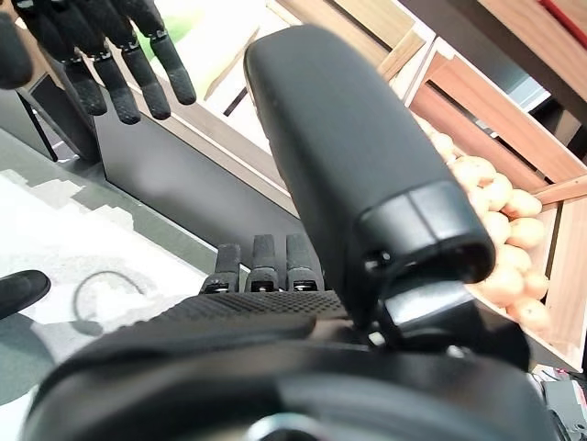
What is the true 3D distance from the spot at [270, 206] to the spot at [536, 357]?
46.1cm
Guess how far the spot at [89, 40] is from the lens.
18.2cm
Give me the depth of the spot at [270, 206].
44.9cm
